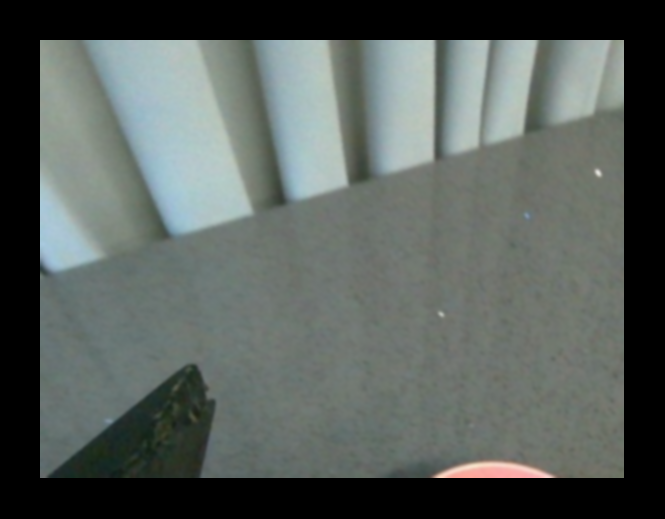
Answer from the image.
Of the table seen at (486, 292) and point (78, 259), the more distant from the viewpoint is point (78, 259).
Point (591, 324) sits 17 inches from the camera.
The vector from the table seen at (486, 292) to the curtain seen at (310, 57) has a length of 10 inches.
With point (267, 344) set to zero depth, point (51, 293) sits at 3 inches.
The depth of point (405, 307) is 18 inches.
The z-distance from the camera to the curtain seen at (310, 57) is 19 inches.
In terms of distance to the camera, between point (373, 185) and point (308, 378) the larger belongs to point (373, 185).
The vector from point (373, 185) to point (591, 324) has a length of 11 inches.
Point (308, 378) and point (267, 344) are 2 inches apart.
